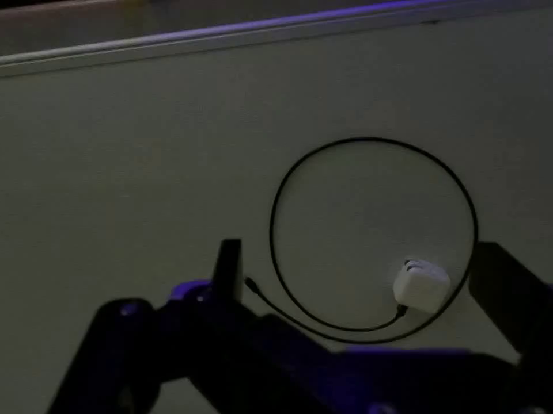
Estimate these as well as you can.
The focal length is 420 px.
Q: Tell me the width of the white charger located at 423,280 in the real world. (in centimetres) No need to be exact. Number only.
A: 5
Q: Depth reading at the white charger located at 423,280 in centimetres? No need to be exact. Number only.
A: 43
